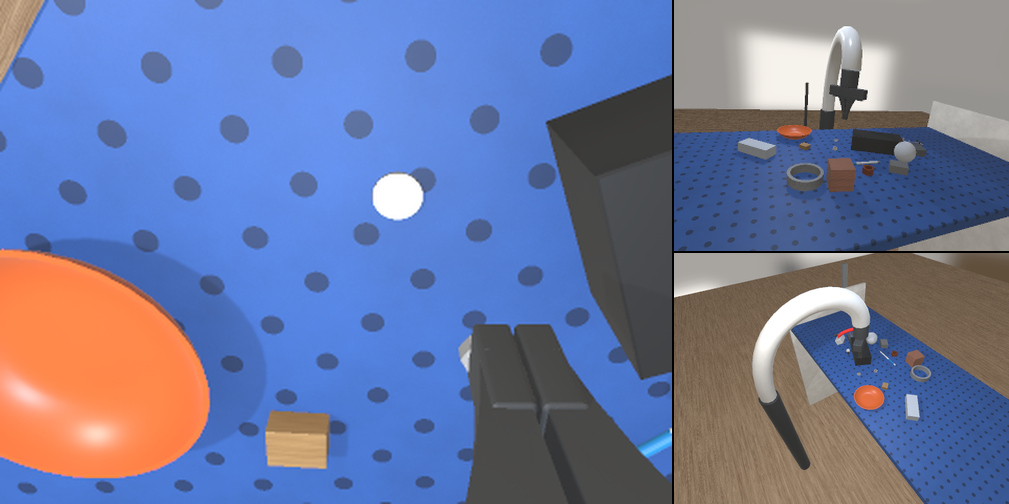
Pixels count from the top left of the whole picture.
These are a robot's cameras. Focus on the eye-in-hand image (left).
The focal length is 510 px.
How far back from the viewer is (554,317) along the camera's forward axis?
0.740 feet

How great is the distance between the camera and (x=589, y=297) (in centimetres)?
21.8

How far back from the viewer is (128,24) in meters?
0.180

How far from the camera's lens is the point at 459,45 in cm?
17.1

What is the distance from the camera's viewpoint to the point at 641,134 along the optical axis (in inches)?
5.61

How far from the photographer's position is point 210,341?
9.92 inches

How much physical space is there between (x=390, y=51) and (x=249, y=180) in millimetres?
74

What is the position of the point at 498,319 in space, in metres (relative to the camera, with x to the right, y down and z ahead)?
(0.075, 0.031, 0.229)

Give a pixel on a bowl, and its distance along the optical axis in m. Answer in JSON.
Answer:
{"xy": [54, 364], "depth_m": 0.263}

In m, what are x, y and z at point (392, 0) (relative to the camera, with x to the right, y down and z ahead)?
(0.019, -0.084, 0.166)

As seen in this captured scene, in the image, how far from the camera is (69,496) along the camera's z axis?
325 mm

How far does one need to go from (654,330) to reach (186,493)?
274mm

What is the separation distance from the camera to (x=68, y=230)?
227mm

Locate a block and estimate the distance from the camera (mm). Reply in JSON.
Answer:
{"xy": [297, 440], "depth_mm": 262}

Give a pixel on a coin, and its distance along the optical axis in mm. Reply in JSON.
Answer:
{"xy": [398, 195], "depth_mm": 200}

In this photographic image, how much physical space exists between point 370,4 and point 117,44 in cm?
8.9
